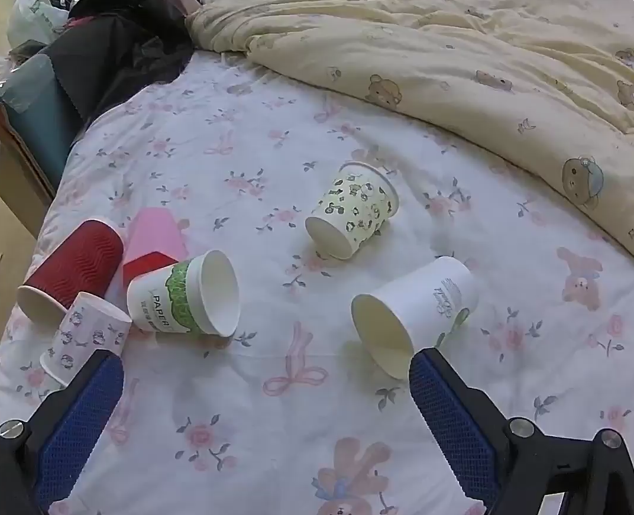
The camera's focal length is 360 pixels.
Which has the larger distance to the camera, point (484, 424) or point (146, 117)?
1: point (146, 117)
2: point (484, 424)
1

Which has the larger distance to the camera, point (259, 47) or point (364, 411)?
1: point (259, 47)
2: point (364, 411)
1

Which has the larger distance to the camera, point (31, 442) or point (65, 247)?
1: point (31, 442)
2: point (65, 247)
2

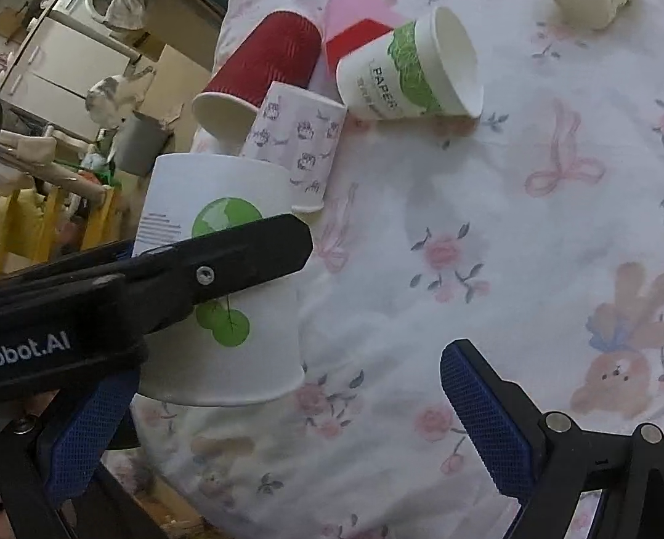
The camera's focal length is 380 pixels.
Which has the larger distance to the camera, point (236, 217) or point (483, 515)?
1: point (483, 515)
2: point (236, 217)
1

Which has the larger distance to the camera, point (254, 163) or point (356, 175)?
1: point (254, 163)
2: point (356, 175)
2

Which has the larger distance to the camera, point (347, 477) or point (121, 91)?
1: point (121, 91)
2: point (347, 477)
1

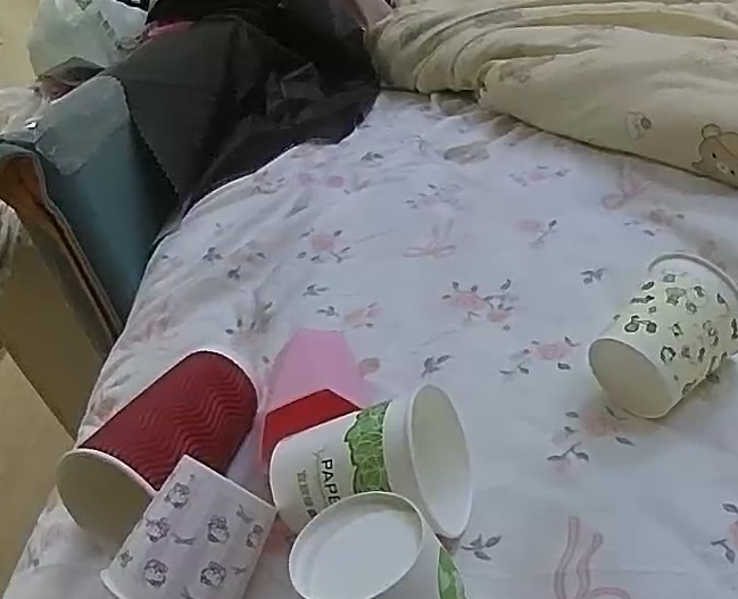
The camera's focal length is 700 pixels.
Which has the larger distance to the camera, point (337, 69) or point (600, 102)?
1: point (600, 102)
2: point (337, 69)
2

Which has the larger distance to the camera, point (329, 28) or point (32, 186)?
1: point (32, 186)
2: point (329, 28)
2

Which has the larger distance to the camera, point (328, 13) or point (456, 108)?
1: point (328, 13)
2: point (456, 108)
1

